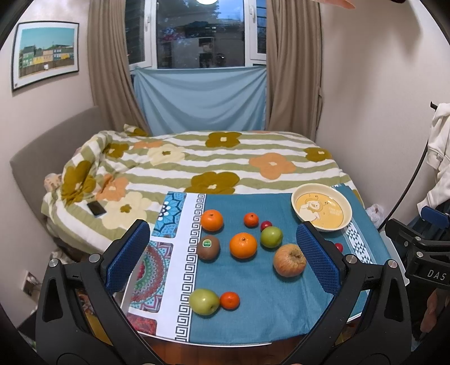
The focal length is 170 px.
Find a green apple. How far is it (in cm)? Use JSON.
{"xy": [204, 301], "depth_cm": 23.3}
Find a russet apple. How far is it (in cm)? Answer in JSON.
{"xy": [289, 260], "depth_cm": 28.3}
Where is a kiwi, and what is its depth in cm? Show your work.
Location: (208, 246)
Endpoints: (196, 248), (220, 248)
Apparent span = 220 - 196 = 24 px
Real span ≈ 5.1 cm
Depth = focal length · real span / apparent span = 170 · 5.1 / 24 = 36.1 cm
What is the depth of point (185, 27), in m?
1.189
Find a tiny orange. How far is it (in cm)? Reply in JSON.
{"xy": [230, 301], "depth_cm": 24.7}
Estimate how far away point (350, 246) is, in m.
0.340
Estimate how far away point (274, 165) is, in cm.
103.0
